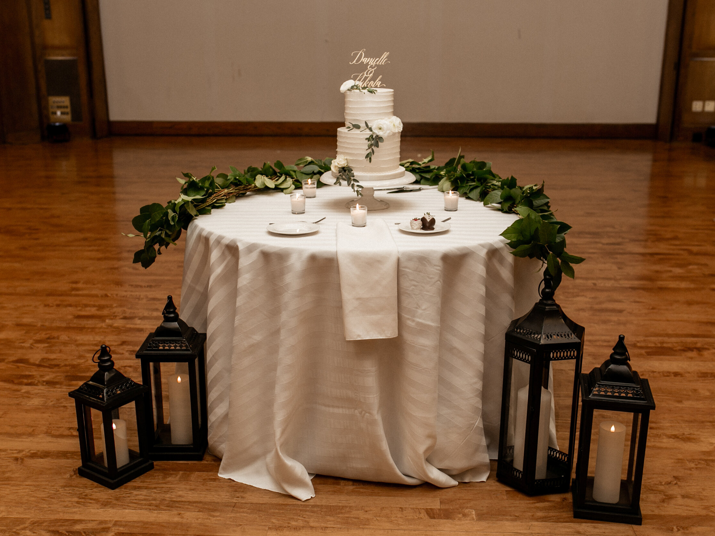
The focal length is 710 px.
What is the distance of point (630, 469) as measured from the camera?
189 centimetres

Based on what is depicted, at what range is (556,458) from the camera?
2.04 m

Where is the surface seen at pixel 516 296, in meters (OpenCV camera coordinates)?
(0.48, 0.09, 2.12)

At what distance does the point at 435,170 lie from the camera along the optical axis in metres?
2.86

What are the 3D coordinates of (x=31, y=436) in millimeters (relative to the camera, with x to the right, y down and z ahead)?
(-1037, 535, 2275)

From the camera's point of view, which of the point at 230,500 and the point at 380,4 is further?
the point at 380,4

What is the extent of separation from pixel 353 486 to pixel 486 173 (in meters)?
1.22

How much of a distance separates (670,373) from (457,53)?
262 inches

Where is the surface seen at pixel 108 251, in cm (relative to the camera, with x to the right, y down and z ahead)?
(-148, -10, 423)

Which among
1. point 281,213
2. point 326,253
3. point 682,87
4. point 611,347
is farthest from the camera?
point 682,87

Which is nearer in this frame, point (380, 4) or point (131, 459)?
point (131, 459)

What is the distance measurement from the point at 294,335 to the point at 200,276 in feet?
1.46

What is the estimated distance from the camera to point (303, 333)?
1915mm

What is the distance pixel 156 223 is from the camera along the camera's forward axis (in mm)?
2162

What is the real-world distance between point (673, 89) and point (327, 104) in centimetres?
421

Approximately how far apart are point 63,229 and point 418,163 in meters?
2.81

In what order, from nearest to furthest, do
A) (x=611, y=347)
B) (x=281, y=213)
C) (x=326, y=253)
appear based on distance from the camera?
(x=326, y=253)
(x=281, y=213)
(x=611, y=347)

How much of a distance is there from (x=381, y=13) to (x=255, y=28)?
1.54 m

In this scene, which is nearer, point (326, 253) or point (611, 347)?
point (326, 253)

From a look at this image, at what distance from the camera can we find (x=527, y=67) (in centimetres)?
861

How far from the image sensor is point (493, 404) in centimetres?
211

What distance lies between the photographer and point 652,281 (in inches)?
146

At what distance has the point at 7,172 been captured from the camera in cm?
656
